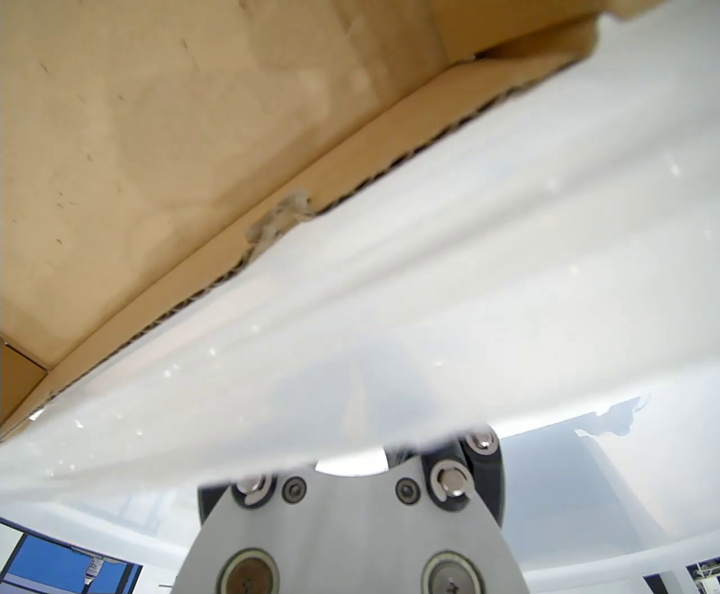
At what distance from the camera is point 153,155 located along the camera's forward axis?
0.312 feet

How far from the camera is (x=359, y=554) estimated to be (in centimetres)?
4.8

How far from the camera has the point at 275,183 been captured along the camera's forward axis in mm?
101

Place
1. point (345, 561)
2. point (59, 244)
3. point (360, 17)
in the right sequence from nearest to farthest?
point (345, 561) < point (360, 17) < point (59, 244)

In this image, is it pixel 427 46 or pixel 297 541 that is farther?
pixel 427 46

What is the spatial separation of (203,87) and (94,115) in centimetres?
4.4

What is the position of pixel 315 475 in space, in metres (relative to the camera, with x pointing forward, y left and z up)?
(0.062, 0.008, -0.040)

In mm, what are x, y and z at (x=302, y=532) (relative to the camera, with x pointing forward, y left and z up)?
(52, 10, -46)

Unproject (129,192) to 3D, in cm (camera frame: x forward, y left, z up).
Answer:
(10.3, 8.9, 4.4)

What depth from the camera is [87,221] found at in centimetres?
11.1

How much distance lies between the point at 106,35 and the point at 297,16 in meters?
0.062

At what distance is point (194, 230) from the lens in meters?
0.113

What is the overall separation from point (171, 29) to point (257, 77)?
0.029 metres

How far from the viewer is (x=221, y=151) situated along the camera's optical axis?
0.309ft

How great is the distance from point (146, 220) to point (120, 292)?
0.050 metres

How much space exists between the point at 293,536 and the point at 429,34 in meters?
0.133

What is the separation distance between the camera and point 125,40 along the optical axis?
7.5 cm

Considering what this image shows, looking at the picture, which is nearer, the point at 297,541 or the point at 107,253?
the point at 297,541

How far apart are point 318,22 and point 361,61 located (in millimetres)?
16

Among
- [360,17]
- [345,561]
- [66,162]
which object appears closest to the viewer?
[345,561]

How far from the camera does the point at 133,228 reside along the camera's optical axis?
0.369 feet

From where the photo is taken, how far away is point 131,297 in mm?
136

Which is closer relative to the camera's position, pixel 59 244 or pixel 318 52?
pixel 318 52
